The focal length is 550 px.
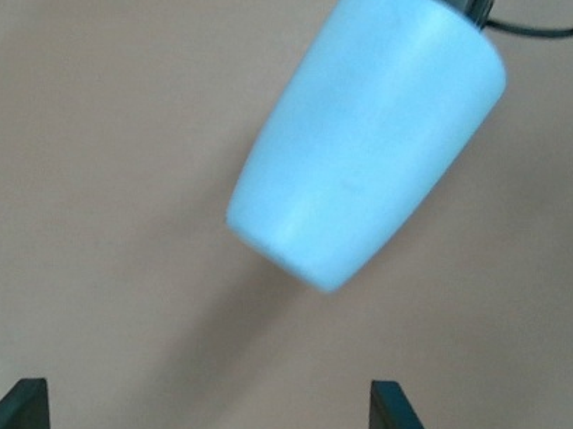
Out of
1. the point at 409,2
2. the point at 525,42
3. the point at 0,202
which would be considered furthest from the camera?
the point at 525,42

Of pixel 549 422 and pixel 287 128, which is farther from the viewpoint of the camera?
pixel 549 422

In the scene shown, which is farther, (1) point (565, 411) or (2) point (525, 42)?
(2) point (525, 42)

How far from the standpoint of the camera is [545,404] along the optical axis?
643mm

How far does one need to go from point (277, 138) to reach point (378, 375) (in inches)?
16.82

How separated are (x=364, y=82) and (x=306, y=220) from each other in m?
0.069

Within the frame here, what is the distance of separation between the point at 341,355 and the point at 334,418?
0.069 m

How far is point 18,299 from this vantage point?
568mm

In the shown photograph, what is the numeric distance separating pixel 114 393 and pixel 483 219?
462 mm

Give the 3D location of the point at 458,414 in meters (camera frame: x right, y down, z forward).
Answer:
(0.192, 0.224, 0.627)

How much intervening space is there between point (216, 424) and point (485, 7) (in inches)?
18.97

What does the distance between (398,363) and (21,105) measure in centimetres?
51.4

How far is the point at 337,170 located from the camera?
0.251 meters

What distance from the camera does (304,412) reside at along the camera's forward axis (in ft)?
1.972

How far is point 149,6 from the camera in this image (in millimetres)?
624

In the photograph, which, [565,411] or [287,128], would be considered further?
[565,411]

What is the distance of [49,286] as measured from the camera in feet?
1.884

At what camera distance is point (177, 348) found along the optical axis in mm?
588

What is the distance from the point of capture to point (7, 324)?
56.3cm

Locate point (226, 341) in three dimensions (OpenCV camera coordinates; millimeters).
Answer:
(-66, 140, 597)

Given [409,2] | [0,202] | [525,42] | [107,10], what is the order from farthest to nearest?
[525,42], [107,10], [0,202], [409,2]

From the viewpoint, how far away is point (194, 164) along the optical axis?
61.2 cm

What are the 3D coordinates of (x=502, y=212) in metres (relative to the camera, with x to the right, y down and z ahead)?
(0.252, -0.003, 0.660)
